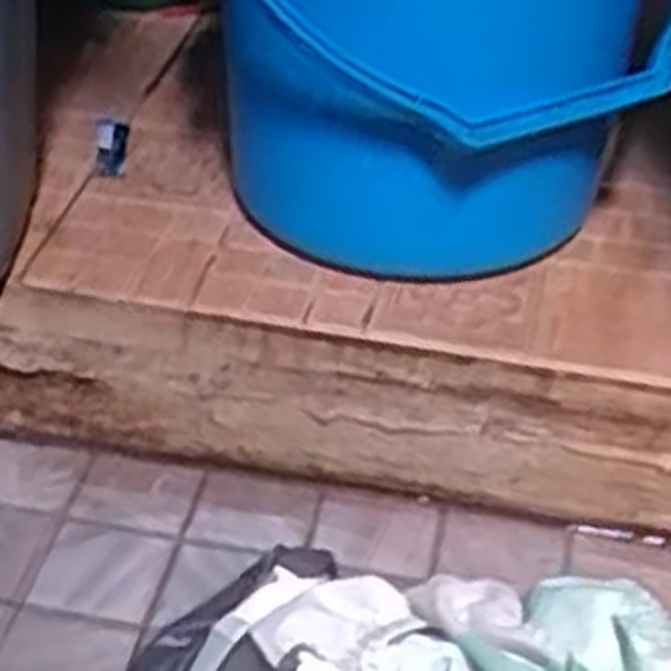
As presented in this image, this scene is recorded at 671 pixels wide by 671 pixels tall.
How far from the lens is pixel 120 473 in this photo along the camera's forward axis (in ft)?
2.591

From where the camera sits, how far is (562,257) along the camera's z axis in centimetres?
81.6

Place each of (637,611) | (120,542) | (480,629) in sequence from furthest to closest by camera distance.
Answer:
1. (120,542)
2. (637,611)
3. (480,629)

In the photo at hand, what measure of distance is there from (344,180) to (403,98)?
0.322ft

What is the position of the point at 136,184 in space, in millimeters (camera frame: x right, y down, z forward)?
(-127, -96, 888)

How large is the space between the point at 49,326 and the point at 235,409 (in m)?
0.121

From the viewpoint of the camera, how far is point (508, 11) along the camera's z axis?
697 mm

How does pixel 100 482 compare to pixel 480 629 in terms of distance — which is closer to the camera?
pixel 480 629

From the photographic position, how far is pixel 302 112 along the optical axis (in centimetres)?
77.5

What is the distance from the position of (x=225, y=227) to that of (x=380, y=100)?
0.504 ft

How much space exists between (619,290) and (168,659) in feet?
1.061

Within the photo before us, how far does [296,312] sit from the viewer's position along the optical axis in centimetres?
78.0

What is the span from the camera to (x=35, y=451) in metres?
0.791

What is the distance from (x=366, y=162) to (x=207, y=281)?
11.3cm

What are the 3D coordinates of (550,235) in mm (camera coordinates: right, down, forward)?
(130, -60, 868)

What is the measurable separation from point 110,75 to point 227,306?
0.371 meters

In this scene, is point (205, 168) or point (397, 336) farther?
point (205, 168)

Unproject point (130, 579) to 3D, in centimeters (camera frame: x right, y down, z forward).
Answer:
(-10.5, 12.5, 70.8)

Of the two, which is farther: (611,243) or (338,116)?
(611,243)

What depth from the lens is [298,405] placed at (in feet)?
2.478

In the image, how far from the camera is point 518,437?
737mm

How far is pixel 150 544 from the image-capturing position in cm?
73.2

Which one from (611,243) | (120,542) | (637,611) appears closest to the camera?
(637,611)
